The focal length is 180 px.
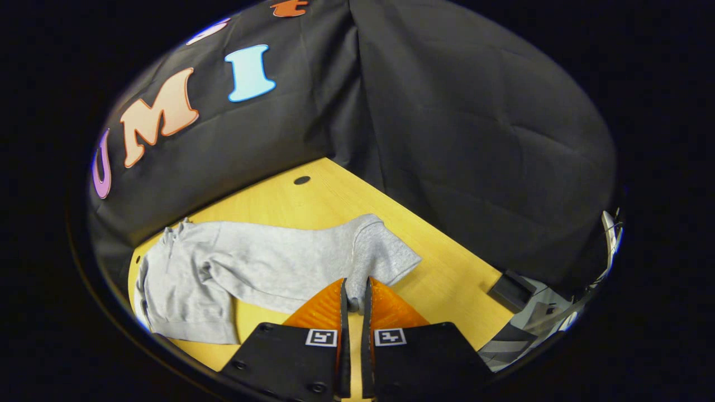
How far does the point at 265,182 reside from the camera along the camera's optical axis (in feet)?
1.758

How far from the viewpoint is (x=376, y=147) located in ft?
2.552

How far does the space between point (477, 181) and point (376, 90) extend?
0.588 metres

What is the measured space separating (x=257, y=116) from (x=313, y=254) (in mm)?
504

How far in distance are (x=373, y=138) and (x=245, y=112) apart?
54.6 cm

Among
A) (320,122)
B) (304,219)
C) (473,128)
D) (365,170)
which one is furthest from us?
(365,170)

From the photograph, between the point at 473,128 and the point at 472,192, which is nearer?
the point at 473,128

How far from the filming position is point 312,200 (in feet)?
1.356

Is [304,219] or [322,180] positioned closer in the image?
[304,219]

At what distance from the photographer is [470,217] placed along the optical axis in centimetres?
63.4

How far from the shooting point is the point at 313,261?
27.5cm

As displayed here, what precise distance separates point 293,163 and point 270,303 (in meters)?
0.522

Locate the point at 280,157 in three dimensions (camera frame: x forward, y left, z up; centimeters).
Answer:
(55.4, 26.4, 18.6)

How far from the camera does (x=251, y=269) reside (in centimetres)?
25.5

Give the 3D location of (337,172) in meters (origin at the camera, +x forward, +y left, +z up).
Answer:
(0.518, 0.061, 0.110)

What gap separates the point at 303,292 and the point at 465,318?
0.766ft

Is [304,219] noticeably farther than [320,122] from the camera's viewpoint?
No

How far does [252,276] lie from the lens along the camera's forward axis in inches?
9.69

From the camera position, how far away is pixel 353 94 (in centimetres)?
60.8

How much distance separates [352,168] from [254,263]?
1.938 ft

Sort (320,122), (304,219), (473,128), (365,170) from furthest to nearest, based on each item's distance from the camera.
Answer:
1. (365,170)
2. (320,122)
3. (473,128)
4. (304,219)

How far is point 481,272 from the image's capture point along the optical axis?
215 mm

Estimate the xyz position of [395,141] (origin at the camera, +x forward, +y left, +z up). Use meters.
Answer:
(0.706, -0.160, 0.309)
